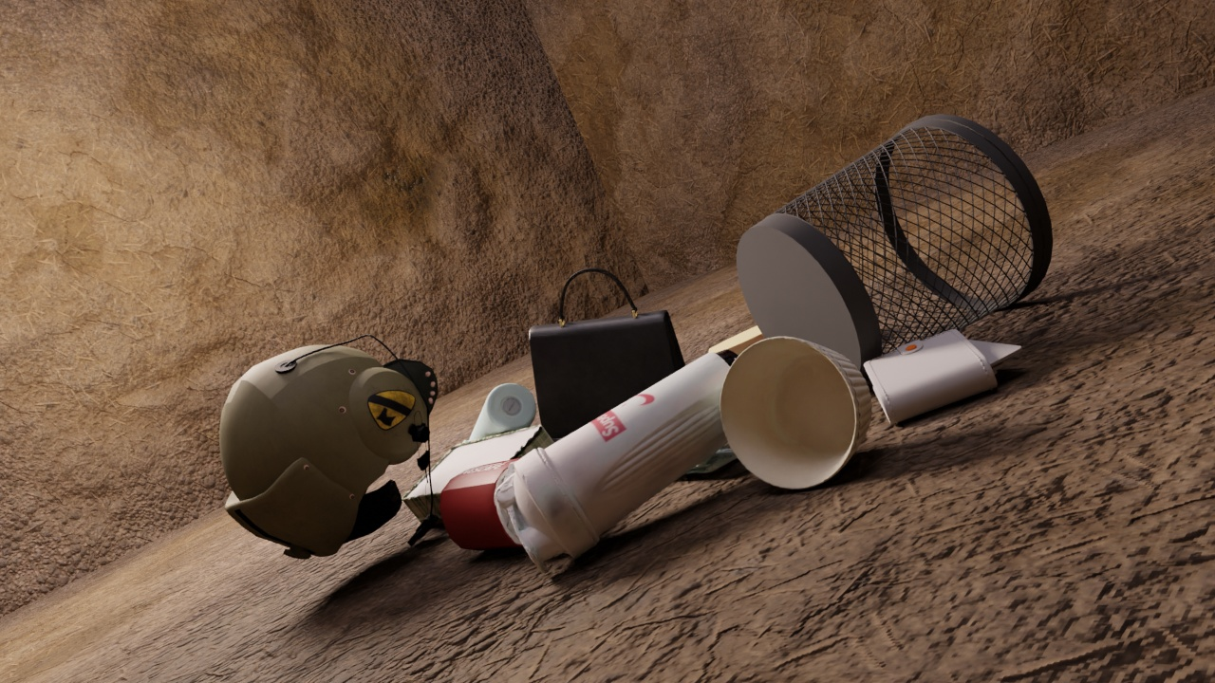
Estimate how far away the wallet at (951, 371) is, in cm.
73.4
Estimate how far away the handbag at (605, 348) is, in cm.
102.3
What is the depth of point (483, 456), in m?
1.028
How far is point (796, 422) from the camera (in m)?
0.641
